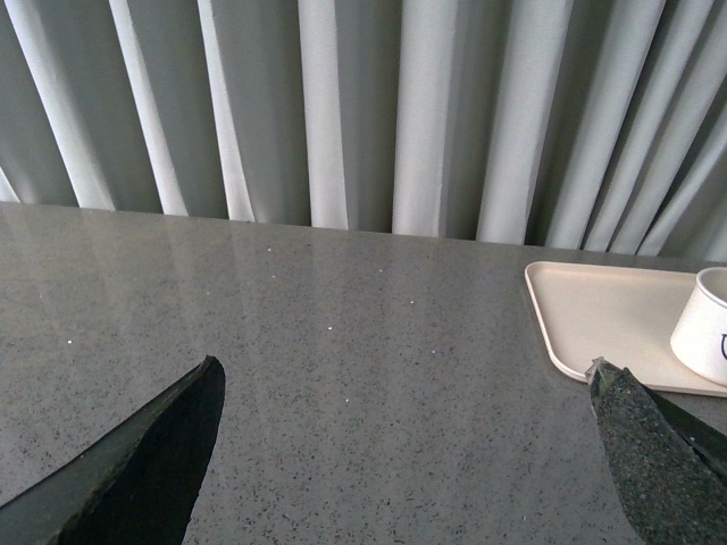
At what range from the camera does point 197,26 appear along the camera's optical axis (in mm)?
593

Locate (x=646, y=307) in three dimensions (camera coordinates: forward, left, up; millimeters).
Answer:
(539, -341, -34)

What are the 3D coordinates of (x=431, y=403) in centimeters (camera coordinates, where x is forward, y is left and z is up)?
(40.4, -6.1, -11.1)

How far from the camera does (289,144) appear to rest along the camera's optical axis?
675 millimetres

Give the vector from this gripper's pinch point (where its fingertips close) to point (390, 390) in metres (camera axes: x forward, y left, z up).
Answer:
(0.317, -0.017, -0.081)

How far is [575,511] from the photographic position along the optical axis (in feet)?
1.052

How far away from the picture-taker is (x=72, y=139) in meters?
0.690

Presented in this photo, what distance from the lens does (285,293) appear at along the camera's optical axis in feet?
1.821

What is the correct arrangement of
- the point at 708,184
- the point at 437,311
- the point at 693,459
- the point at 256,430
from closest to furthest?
1. the point at 693,459
2. the point at 256,430
3. the point at 437,311
4. the point at 708,184

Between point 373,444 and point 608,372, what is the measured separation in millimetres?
300

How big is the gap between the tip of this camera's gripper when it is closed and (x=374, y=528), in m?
0.255

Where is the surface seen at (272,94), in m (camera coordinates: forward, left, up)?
(0.622, 0.124, 0.254)

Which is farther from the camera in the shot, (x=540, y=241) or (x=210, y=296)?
(x=540, y=241)

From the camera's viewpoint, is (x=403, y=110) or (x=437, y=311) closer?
(x=437, y=311)

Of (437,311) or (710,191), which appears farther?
(710,191)

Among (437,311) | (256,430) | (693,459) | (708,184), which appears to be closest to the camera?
(693,459)

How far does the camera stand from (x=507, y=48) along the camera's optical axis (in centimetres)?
54.5

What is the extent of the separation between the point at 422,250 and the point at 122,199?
51.5 cm

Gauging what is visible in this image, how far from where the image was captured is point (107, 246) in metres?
0.653

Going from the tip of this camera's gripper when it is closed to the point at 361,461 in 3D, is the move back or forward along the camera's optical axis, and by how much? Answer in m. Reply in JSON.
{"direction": "forward", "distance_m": 0.251}

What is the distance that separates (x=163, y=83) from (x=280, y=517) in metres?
0.573

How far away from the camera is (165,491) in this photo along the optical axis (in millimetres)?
76

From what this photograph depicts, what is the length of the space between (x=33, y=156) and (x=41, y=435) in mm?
565

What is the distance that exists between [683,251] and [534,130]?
12.14 inches

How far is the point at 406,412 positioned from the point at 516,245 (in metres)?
0.376

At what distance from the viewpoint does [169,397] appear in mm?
82

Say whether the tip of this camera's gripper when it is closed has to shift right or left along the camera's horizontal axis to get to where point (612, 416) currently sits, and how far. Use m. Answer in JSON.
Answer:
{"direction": "right", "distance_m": 0.041}
